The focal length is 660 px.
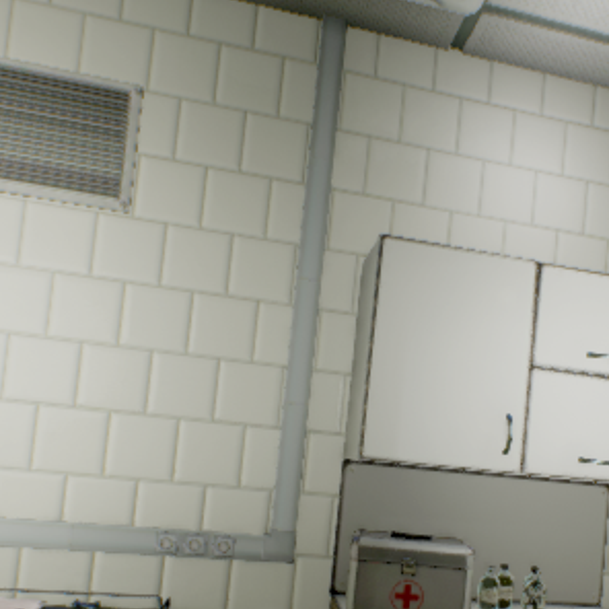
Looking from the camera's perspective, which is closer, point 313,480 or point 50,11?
point 313,480

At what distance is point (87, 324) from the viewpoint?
8.78 ft

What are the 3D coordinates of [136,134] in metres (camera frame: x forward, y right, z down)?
(2.84, -0.61, -0.61)

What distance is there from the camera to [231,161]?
286 cm

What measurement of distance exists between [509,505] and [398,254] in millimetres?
1173

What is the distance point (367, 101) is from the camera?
117 inches

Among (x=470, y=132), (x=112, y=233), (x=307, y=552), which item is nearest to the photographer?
(x=307, y=552)

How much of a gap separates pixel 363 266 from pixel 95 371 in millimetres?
1113

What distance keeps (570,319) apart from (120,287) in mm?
1718

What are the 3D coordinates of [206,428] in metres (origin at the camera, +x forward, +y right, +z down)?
(2.62, -0.37, 0.50)

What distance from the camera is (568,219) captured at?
9.60 ft

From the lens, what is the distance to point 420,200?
2.89 meters

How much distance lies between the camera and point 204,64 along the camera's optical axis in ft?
9.63

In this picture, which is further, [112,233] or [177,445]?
[112,233]

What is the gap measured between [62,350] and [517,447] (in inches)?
68.3

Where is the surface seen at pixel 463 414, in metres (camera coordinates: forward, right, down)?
(2.28, 0.58, 0.40)

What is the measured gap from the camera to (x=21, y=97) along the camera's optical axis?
2835mm

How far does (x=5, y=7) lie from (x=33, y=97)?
0.35 metres

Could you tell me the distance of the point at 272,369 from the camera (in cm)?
269

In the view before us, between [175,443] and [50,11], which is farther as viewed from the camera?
[50,11]

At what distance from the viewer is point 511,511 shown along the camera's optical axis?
8.59ft

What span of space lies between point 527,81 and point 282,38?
107 cm

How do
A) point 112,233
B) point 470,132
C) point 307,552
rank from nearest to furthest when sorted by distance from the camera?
point 307,552 < point 112,233 < point 470,132
